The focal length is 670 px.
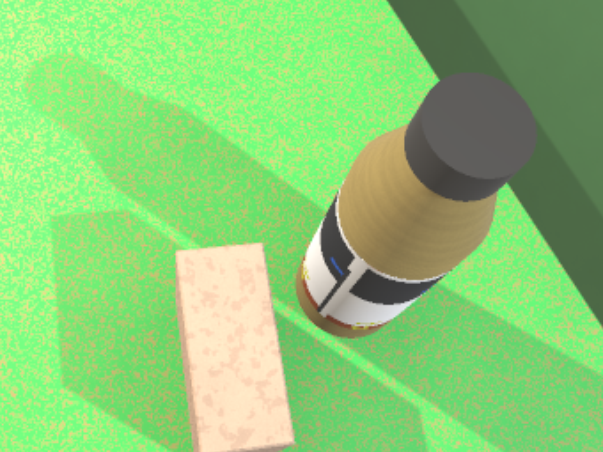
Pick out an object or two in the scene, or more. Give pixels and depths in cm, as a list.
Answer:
- box [231,355]: 21.6 cm
- bottle [414,204]: 18.7 cm

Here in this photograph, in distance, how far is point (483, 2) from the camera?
2.667 ft

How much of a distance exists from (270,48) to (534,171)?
0.586m

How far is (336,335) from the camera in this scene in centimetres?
28.4

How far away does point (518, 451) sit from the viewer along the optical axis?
27.9cm

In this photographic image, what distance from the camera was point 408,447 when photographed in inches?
10.67

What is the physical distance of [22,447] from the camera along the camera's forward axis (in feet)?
0.799

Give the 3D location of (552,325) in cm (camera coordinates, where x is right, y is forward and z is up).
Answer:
(11.2, 30.4, -4.5)

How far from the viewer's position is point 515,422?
0.283 meters

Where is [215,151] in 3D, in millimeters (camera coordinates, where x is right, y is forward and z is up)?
(-39, 308, 33)

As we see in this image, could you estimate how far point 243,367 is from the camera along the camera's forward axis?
215 mm

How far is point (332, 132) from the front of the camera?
0.323m
